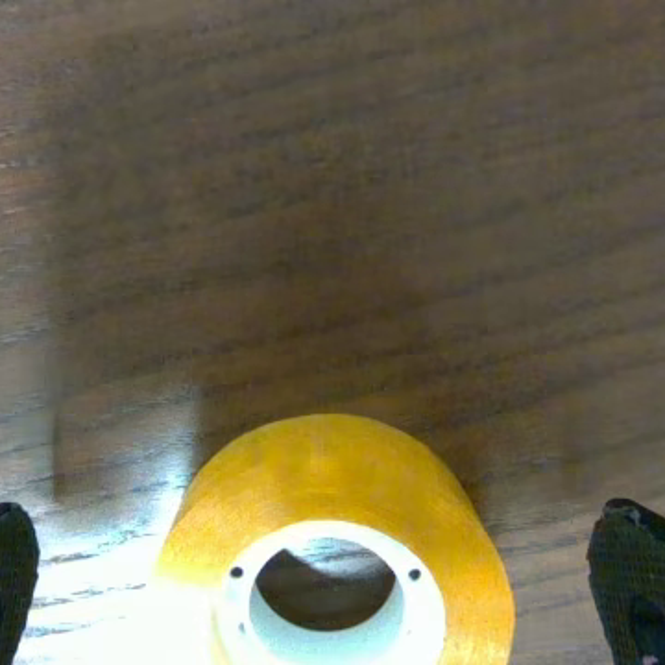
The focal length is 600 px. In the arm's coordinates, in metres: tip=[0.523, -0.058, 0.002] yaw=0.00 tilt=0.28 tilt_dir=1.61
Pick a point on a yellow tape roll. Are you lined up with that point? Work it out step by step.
Yellow tape roll: pixel (324, 477)
Where the gripper would land: (303, 550)
Offset right in the image: about 0.004 m
Offset up in the image: about 0.015 m
Image right, in the arm's axes = (cos(yaw), sin(yaw)) = (cos(0.00), sin(0.00)) = (1.000, 0.000)
Image up, in the arm's axes = (-sin(yaw), cos(yaw)) = (0.000, 1.000)
Move = offset right * image right + offset up * image up = 0.004 * (1.000, 0.000) + 0.015 * (0.000, 1.000) = (0.004, 0.015) m
Goal = tip + move = (0.523, -0.058) + (0.004, 0.015) = (0.527, -0.043) m
Distance to move = sqrt(0.004^2 + 0.015^2) = 0.016 m
Lined up (within 0.02 m)? 0.016 < 0.02, so yes
